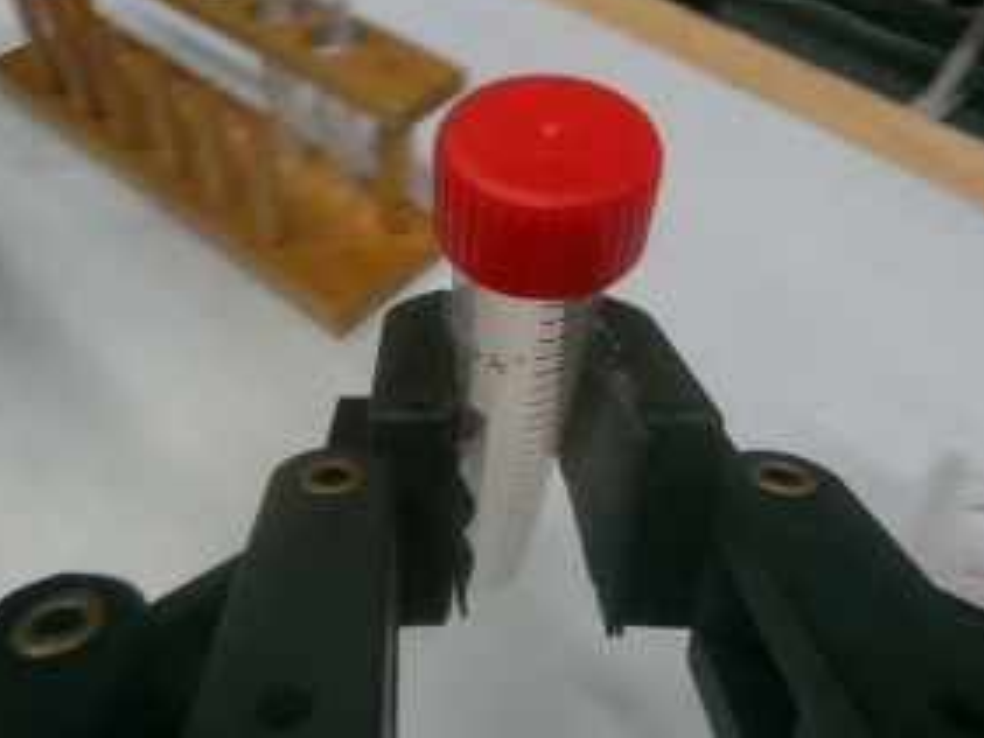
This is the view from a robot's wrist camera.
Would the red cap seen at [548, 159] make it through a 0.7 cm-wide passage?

No

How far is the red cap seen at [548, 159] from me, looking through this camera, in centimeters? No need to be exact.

Roughly 6 cm.

